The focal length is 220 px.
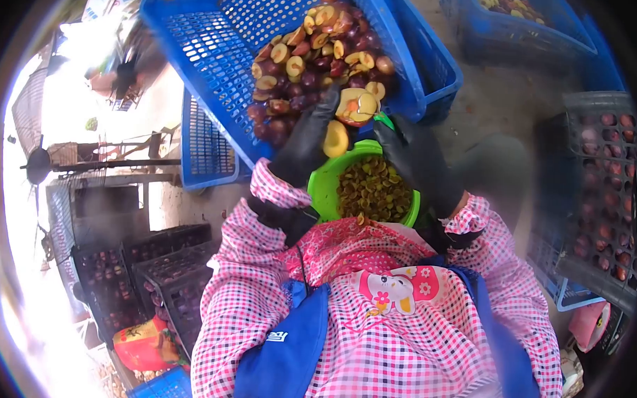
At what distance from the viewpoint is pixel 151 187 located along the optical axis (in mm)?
1503

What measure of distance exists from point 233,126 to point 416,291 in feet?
1.60

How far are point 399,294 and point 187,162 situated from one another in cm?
83.4

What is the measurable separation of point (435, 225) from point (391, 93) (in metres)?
0.29

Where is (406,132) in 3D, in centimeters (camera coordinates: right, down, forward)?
(11.2, -8.6, 24.9)

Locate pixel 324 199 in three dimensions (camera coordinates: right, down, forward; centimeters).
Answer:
(1.6, 0.1, 60.1)

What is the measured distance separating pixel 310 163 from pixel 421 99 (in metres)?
0.20

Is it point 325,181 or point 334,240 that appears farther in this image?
point 325,181

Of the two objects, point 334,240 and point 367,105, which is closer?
point 367,105

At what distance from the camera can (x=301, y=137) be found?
27.8 cm

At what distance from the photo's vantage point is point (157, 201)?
1.47 metres

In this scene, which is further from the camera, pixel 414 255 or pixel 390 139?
pixel 414 255

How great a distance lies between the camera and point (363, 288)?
289mm

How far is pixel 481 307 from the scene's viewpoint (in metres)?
0.16

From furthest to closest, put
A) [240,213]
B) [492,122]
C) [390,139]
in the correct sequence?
[492,122]
[240,213]
[390,139]

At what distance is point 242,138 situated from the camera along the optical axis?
1.523ft

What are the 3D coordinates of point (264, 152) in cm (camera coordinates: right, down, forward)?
(-12.6, -11.0, 48.5)

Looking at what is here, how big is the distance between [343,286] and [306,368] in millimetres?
141

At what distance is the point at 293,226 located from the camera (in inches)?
13.44

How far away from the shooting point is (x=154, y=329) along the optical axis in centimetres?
52.8

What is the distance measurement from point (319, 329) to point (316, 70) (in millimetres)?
536

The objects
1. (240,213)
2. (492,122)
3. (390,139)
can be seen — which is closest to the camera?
(390,139)

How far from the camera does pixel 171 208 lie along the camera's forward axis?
131.3cm
